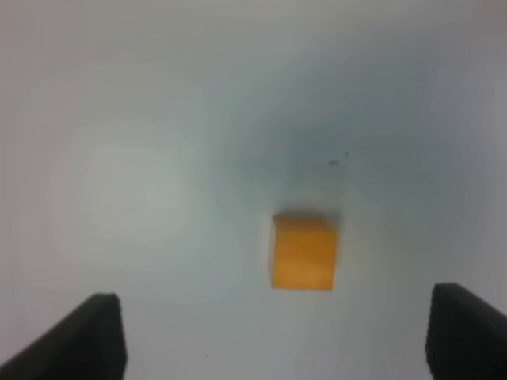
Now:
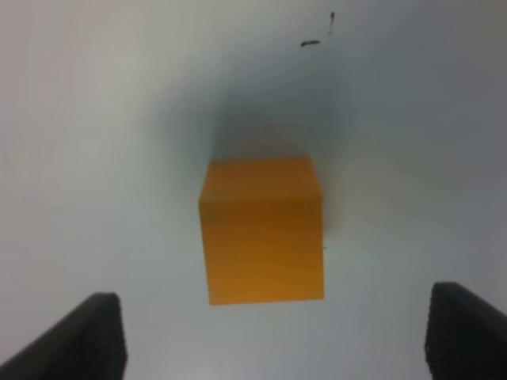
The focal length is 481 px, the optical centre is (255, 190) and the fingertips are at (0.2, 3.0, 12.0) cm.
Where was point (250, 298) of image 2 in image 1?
[293, 285]
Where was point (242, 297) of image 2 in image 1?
[289, 284]
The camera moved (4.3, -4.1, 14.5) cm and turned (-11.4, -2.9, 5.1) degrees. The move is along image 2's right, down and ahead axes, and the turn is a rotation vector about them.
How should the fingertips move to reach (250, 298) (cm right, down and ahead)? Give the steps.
In image 1: (293, 285)
Lens distortion: small
Without the rotation = (293, 285) rotated by (11.4, 2.9, -5.1) degrees = (321, 184)
Disparity in y = 184 - 298 = -114 px
Pixels from centre = 184 - 190 = -6 px
Depth = (focal length · move down - pixels from centre · move ahead) / disparity = (481 · (-4.1) - (-6) · 14.5) / (-114) = (-1972.1 - (-87)) / (-114) = -1885.1 / (-114) = 16.5 cm
Right of the camera = (x - centre x) · depth / focal length = (250 - 255) · 16.5 / 481 = -0.2 cm
Down from the camera = (y - centre y) · depth / focal length = (298 - 190) · 16.5 / 481 = 3.7 cm
Offset = (right, down, depth) - fingertips = (-0.2, 3.7, 16.5) - (0.2, 3.0, 12.0) = (-0.4, 0.7, 4.5) cm
Would the fingertips close on that exact spot? no
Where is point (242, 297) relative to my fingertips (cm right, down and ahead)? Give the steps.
In image 1: (289, 284)
Lens distortion: small
Without the rotation = (289, 284) rotated by (11.4, 2.9, -5.1) degrees = (317, 183)
Disparity in y = 183 - 297 = -114 px
Pixels from centre = 183 - 190 = -7 px
Depth = (focal length · move down - pixels from centre · move ahead) / disparity = (481 · (-4.1) - (-7) · 14.5) / (-114) = (-1972.1 - (-101.5)) / (-114) = -1870.6 / (-114) = 16.4 cm
Right of the camera = (x - centre x) · depth / focal length = (242 - 255) · 16.4 / 481 = -0.4 cm
Down from the camera = (y - centre y) · depth / focal length = (297 - 190) · 16.4 / 481 = 3.6 cm
Offset = (right, down, depth) - fingertips = (-0.4, 3.6, 16.4) - (0.2, 3.0, 12.0) = (-0.6, 0.6, 4.4) cm
Would the fingertips close on that exact spot? no
